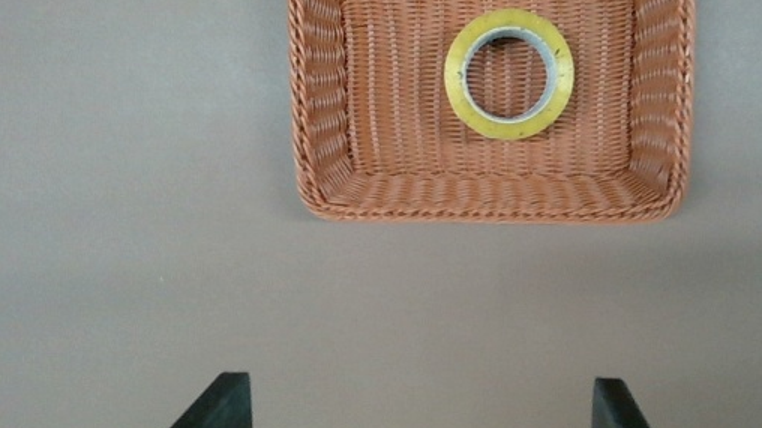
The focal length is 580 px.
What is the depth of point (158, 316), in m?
0.604
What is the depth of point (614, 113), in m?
0.560
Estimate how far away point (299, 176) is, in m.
0.514
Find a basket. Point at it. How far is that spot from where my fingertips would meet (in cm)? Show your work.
Where the fingertips would meet: at (422, 409), depth ≈ 16.4 cm
Basket: at (323, 78), depth ≈ 52.9 cm
Forward = object depth - fingertip depth = 52.9 - 16.4 = 36.5 cm
Right of the fingertips ≈ -11.4 cm
Down from the fingertips ≈ -16.3 cm
Distance = sqrt(forward^2 + right^2 + down^2) = sqrt(36.5^2 + (-11.4)^2 + (-16.3)^2) = 41.6 cm
